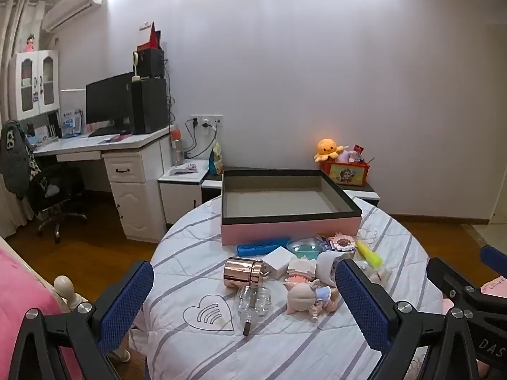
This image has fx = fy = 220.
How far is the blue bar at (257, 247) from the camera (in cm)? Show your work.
Real size ~ 10.1 cm
Edge pixels: (236, 252), (291, 241)
Size in the image = sqrt((291 - 236)**2 + (252 - 241)**2) = 56 px
Distance from the camera = focal length * real size / size in the image = 220 * 10.1 / 56 = 39.7 cm
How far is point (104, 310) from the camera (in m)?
0.061
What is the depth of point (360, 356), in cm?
18.6
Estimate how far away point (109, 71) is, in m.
1.398
